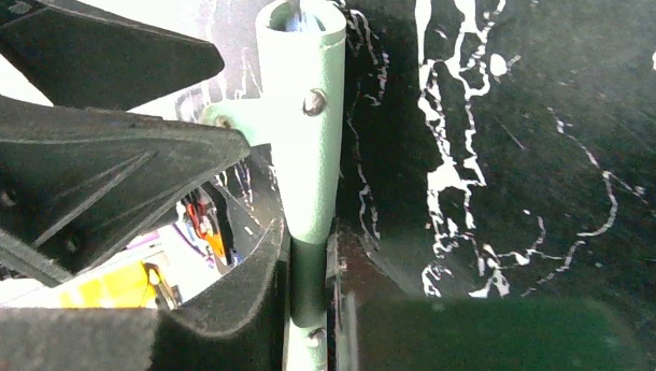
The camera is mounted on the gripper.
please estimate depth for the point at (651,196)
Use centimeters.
Looks like 8.9 cm.
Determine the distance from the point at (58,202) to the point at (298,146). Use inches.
~3.8 in
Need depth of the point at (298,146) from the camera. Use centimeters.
It's about 11.2 cm away.
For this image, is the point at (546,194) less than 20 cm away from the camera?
yes
